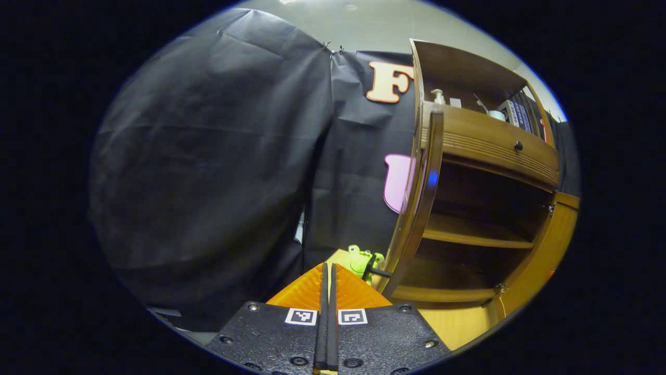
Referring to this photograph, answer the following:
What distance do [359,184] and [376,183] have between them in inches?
3.36

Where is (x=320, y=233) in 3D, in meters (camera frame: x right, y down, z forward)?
(-0.061, 0.247, 0.799)

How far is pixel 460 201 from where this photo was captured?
57.7 cm

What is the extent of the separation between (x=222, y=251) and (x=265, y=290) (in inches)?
15.39

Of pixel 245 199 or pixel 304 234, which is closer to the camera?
pixel 245 199

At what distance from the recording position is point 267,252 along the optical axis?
1.951ft

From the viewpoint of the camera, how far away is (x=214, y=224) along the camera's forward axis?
0.366 meters

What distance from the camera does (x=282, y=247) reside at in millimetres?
712

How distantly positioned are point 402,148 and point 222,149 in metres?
0.743

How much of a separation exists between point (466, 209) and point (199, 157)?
3.226 feet

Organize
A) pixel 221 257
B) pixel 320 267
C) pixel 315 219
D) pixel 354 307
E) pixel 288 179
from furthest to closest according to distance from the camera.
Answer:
pixel 315 219, pixel 288 179, pixel 221 257, pixel 320 267, pixel 354 307

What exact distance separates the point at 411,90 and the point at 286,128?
73.5cm

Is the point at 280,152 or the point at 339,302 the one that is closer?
the point at 339,302

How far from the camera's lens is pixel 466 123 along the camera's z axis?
26.2 cm

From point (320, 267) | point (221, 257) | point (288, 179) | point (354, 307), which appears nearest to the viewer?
point (354, 307)

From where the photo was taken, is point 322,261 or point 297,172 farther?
point 322,261

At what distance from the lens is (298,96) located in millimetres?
519

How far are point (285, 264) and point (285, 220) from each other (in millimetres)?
278

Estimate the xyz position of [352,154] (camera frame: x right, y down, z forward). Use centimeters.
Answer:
(9.8, -19.7, 79.6)

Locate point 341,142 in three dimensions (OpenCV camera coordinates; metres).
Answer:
(0.041, -0.258, 0.779)

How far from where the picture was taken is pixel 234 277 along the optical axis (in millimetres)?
445

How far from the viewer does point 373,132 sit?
0.765 metres

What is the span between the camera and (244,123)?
383mm
